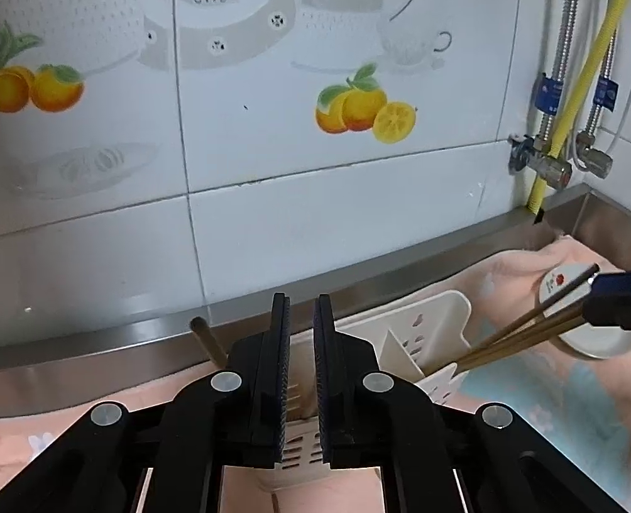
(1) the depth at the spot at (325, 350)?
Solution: About 3.8 inches from the camera.
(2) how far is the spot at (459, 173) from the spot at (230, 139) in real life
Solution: Best guess: 9.9 inches.
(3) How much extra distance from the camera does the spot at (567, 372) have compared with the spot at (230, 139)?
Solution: 5.8 inches, approximately.
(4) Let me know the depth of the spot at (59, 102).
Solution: I'd estimate 7.1 inches.
